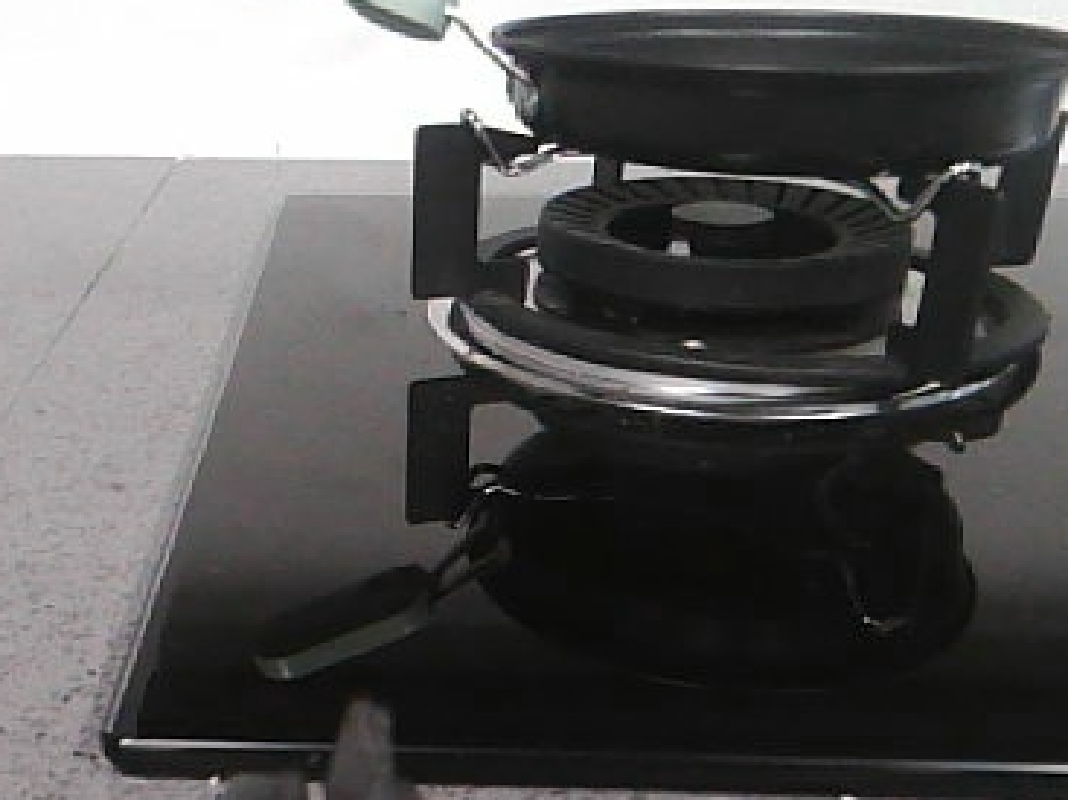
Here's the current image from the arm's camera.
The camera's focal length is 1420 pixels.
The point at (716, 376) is 1.5cm above the work surface.
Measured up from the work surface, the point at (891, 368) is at 1.7cm.
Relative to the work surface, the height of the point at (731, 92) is 8.7cm.
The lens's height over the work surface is 14.6cm.
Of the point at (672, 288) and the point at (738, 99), the point at (738, 99) is higher.
